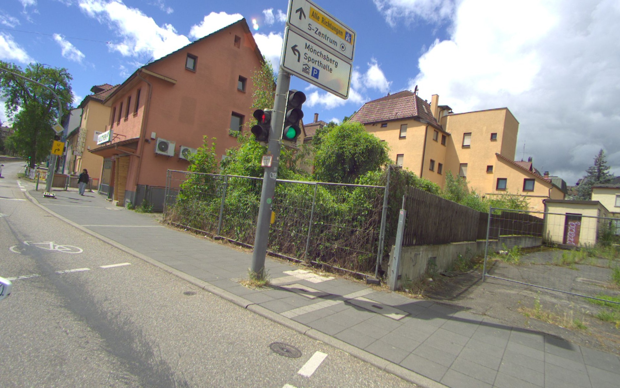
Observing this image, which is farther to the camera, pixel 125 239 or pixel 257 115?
pixel 125 239

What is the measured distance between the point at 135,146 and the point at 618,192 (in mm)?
46560

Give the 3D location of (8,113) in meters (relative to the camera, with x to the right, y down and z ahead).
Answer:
(-35.49, -9.99, 37.38)

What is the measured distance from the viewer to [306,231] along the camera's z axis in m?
7.70

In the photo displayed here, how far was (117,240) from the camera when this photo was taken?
777cm

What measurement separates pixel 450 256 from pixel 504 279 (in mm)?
1633

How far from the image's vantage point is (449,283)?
7.91 metres

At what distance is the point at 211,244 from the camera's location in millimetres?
8812

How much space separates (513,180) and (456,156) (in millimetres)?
6400

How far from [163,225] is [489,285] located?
34.1ft

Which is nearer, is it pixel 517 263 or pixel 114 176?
pixel 517 263

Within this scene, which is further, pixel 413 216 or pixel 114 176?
pixel 114 176

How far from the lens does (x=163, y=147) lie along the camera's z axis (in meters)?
15.9

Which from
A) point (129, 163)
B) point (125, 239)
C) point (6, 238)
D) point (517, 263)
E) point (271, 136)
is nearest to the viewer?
point (271, 136)

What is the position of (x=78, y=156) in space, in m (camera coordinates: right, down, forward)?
(-24.78, -4.66, 33.86)

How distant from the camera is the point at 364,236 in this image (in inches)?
267

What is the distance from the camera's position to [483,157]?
3256 cm

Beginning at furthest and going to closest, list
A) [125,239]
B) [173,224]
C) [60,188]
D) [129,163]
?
[60,188], [129,163], [173,224], [125,239]

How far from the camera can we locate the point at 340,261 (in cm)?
722

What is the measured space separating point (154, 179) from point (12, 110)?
33933mm

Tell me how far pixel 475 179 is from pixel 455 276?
2753 centimetres

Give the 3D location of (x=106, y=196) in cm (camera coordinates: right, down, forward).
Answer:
(-1308, -40, 2036)

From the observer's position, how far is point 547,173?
4877cm
